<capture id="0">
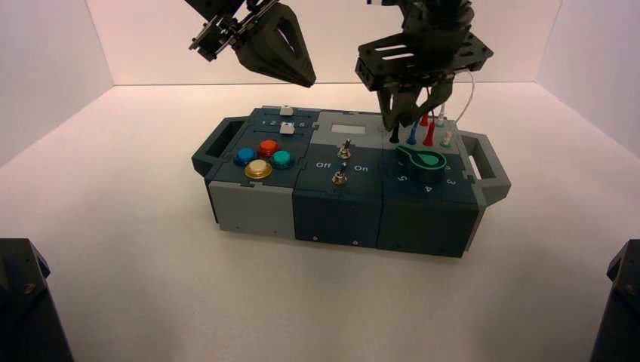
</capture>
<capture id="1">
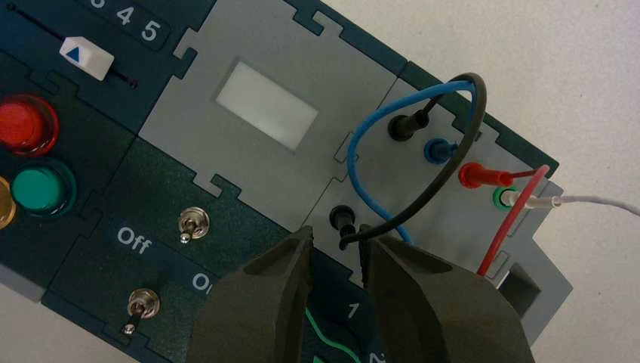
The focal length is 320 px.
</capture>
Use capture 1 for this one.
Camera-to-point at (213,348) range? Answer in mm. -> 68 millimetres
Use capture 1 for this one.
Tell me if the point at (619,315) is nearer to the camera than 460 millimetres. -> yes
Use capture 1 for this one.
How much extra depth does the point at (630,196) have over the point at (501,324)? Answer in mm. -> 191 millimetres
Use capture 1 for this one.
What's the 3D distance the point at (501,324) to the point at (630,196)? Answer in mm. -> 289 millimetres
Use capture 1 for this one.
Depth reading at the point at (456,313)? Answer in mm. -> 70 millimetres
